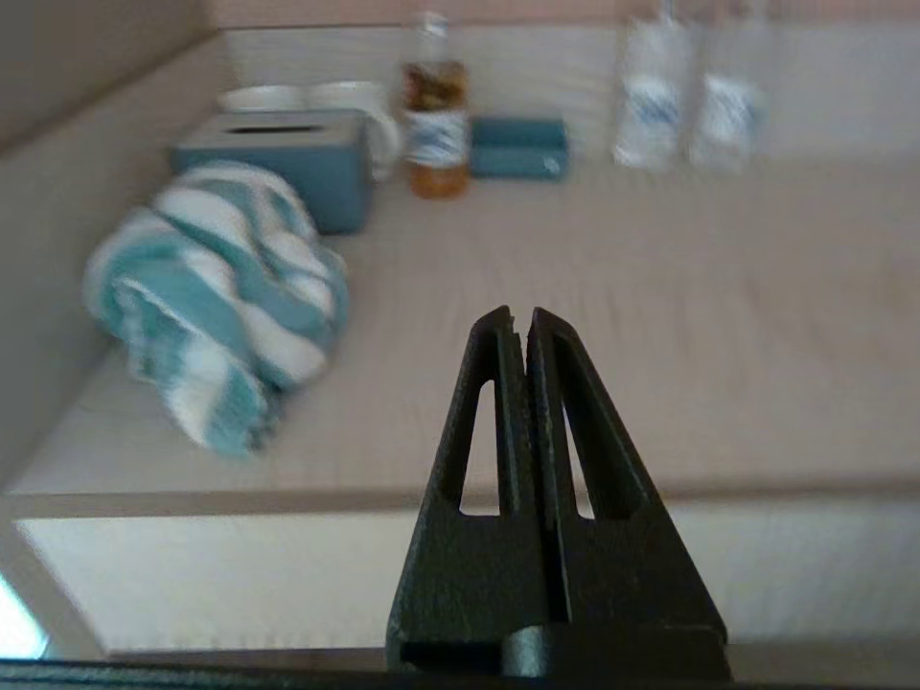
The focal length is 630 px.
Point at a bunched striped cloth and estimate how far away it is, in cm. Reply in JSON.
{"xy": [213, 301], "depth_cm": 37.6}
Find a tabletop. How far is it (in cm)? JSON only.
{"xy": [617, 315], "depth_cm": 48.4}
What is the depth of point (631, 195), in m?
0.665
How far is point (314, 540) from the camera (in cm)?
36.4
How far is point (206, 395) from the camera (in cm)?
37.2
